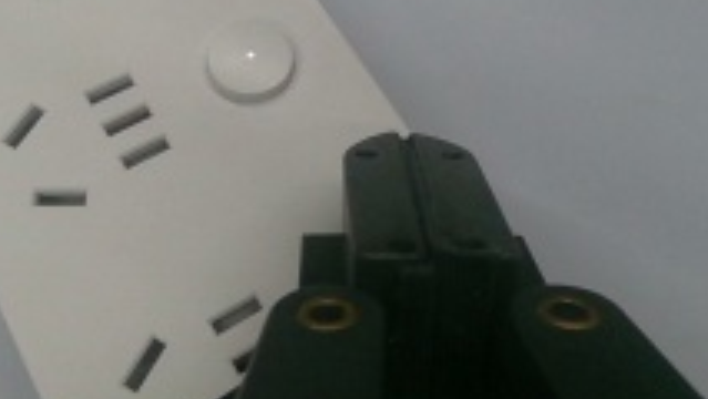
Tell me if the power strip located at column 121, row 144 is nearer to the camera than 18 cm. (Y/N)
Y.
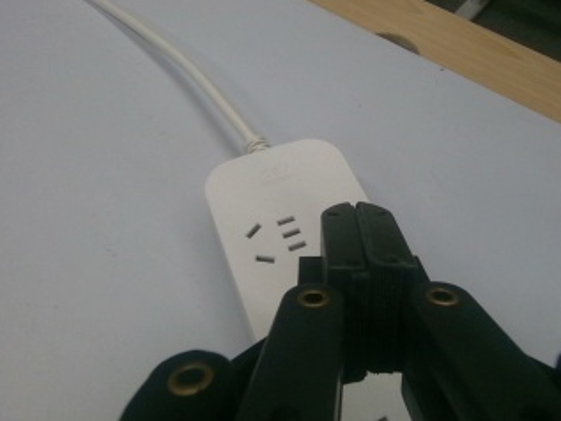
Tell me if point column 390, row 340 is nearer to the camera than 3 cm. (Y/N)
N.
